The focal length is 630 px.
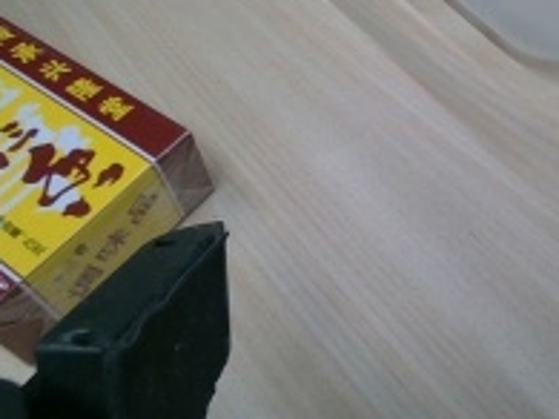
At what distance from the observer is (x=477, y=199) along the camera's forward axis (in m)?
0.154

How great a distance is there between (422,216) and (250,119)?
2.26 inches

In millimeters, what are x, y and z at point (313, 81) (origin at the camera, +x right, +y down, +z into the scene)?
(11, -37, 184)

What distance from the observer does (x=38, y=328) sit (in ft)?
0.456

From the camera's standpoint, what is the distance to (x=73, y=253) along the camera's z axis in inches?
5.51

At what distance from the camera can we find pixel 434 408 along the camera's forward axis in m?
0.128

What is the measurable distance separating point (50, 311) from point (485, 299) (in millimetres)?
94

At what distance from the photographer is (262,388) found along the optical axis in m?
0.137

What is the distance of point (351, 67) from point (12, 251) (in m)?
0.102

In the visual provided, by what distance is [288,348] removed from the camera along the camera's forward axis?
14.1 centimetres

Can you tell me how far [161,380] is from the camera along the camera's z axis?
0.076 m

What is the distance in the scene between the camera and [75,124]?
15.2cm

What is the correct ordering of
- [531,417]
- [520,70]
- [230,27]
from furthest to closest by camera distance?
[230,27]
[520,70]
[531,417]

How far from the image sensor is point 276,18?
20.1cm

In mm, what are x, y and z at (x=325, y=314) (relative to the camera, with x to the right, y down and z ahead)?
(11, 24, 144)

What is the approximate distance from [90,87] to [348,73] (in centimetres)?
7.1

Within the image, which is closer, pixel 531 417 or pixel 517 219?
pixel 531 417

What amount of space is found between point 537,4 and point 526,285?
78 millimetres

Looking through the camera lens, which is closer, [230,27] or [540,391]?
[540,391]

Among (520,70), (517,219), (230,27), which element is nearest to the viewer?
(517,219)

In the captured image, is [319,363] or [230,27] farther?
[230,27]

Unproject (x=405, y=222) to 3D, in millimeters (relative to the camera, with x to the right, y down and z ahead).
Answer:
(32, 3, 154)

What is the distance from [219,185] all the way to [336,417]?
6.8 cm
